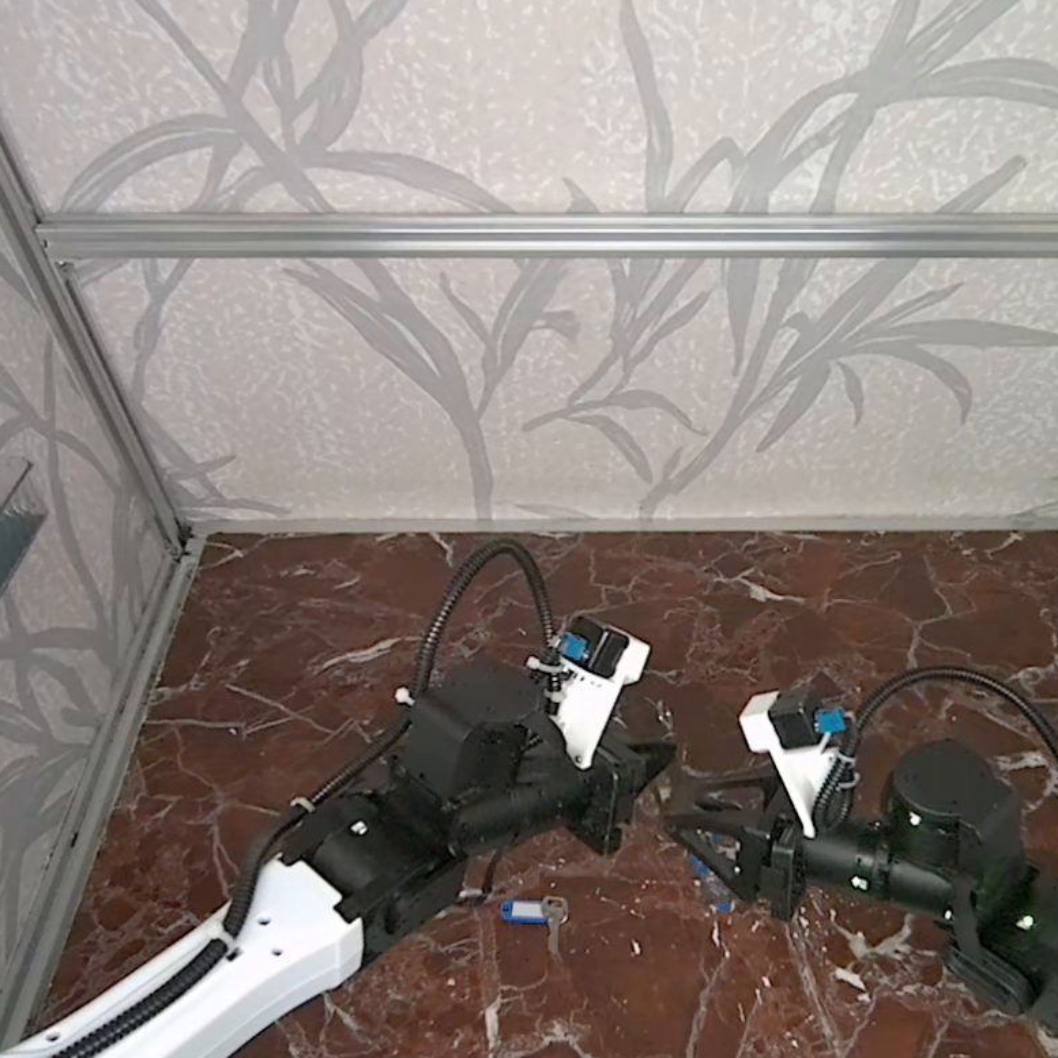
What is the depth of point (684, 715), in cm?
107.0
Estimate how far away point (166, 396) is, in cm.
113.0
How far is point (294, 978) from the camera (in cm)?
50.8
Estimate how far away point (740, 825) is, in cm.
66.0
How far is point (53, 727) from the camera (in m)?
1.033
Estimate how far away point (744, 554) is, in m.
1.224
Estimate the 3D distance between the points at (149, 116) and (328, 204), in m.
0.166
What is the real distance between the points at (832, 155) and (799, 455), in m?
0.370
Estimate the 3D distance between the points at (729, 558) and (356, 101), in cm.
63.0
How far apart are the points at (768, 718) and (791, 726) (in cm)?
1.6
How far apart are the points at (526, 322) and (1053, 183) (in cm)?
53.6
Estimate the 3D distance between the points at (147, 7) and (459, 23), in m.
0.257
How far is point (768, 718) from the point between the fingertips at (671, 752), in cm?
11.8
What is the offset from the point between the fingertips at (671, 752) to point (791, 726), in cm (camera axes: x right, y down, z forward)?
6.9, -3.1, -10.6
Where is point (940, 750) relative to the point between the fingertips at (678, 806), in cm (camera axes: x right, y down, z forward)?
15.0, -5.7, -12.0
